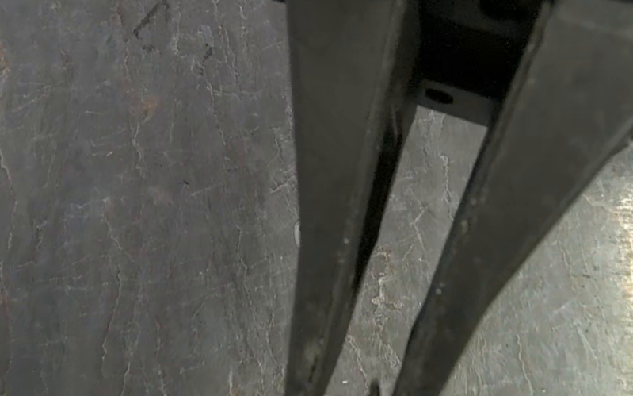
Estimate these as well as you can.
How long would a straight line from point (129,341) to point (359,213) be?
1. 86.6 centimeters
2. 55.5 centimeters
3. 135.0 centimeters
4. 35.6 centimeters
4
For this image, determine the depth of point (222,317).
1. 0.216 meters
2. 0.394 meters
2
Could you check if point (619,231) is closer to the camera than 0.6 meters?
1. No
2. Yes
2
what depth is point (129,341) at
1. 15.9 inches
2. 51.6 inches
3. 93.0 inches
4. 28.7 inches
1
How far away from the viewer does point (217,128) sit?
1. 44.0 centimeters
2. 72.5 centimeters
1
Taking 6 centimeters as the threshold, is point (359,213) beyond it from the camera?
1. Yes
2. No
1
